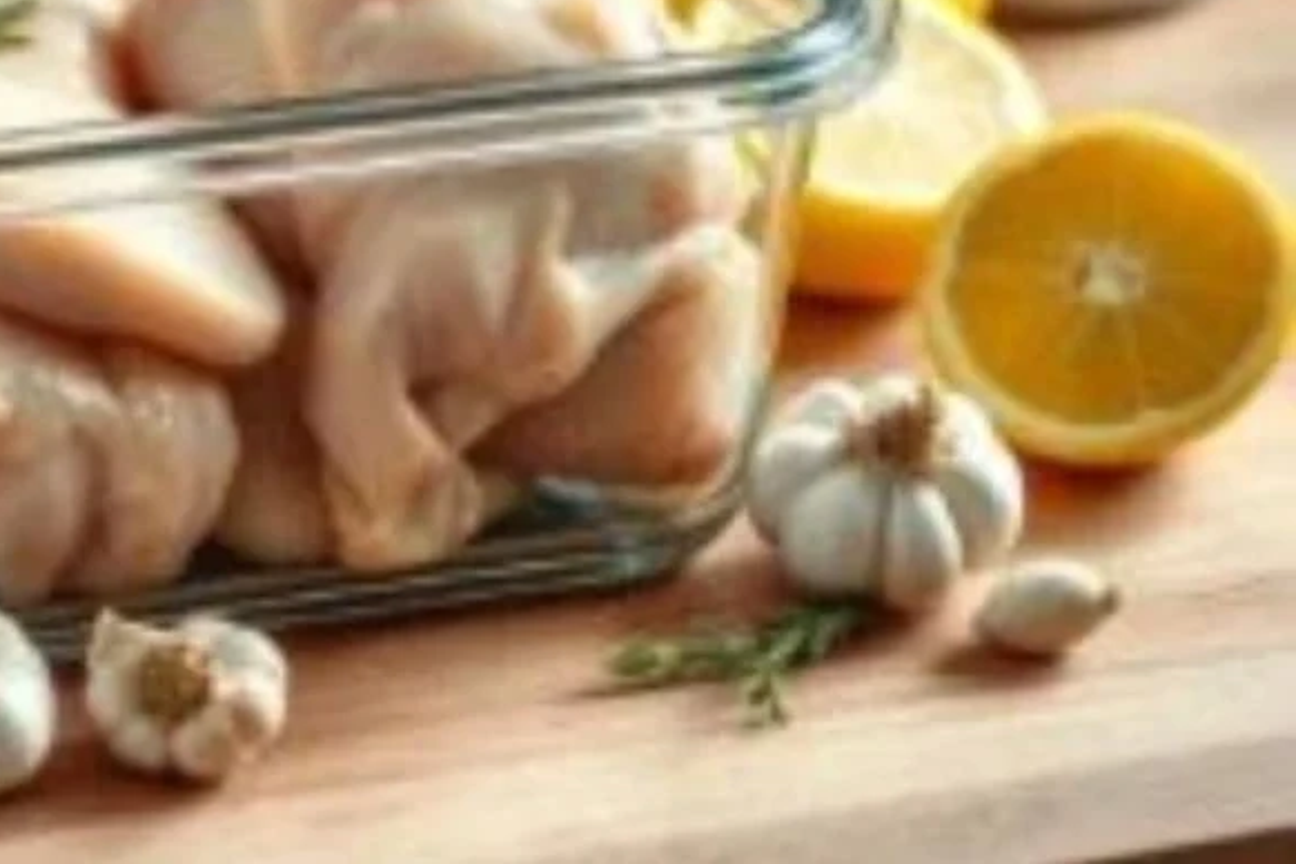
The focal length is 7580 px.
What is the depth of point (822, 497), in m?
1.316
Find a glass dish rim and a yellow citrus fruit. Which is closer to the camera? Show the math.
Glass dish rim: pixel (239, 128), depth ≈ 127.7 cm
Yellow citrus fruit: pixel (907, 152), depth ≈ 142.4 cm
Compare the depths: 127.7 < 142.4
Closer: glass dish rim
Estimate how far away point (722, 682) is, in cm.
130.1
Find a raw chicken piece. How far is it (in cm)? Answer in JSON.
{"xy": [455, 239], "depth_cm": 128.2}
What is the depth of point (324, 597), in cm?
131.5
